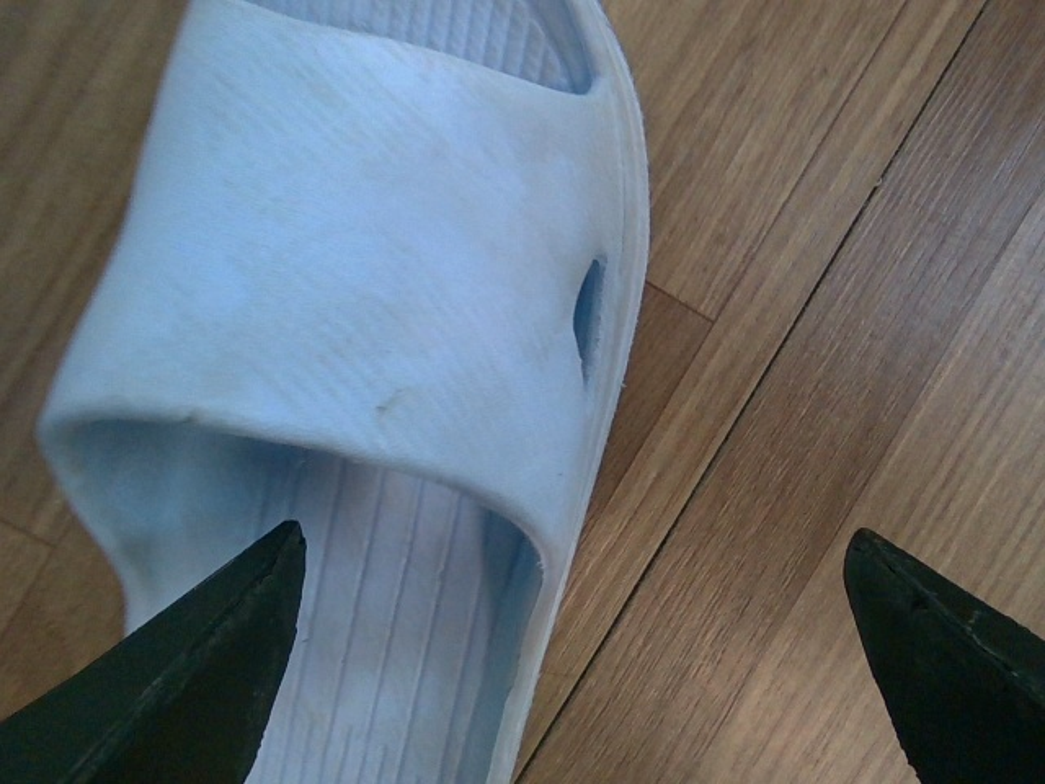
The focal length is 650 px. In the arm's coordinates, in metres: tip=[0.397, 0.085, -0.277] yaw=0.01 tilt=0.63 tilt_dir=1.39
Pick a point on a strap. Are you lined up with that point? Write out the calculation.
Strap: pixel (358, 244)
Going straight down, the gripper lands at: (561, 538)
Gap right in the picture: about -0.034 m
Gap up in the picture: about 0.041 m
Picture right, in the arm's axes = (cos(yaw), sin(yaw)) = (cos(0.01), sin(0.01)) = (1.000, 0.010)
Picture up, in the arm's axes = (-sin(yaw), cos(yaw)) = (-0.010, 1.000)
Move = gap right * picture right + gap up * picture up = -0.034 * (1.000, 0.010) + 0.041 * (-0.010, 1.000) = (-0.034, 0.041) m
New position = tip + move = (0.397, 0.085) + (-0.034, 0.041) = (0.363, 0.126) m
Distance to move = sqrt((-0.034)^2 + 0.041^2) = 0.053 m
Lined up (within 0.02 m)? 0.053 >= 0.02, so no
